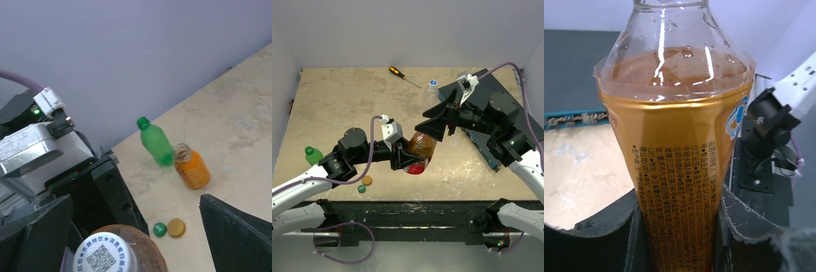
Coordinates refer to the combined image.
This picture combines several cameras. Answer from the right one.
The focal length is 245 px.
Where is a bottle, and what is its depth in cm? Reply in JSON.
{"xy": [676, 142], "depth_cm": 7.8}
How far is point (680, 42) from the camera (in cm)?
7.8
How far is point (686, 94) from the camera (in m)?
0.07
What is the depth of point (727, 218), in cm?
8.3
